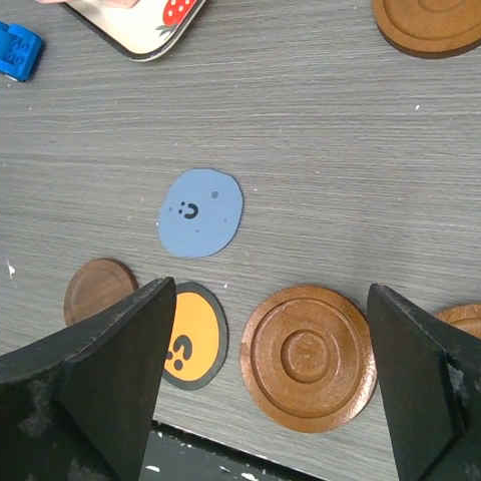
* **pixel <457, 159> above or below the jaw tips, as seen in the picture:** above
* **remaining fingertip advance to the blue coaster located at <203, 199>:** 7.7 inches
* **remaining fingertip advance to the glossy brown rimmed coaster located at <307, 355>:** 2.5 inches
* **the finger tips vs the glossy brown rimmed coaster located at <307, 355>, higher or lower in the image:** higher
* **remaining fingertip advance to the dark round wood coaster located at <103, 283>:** 6.0 inches
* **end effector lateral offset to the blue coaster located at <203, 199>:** left: 2.5 inches
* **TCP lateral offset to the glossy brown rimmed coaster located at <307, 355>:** right: 1.1 inches
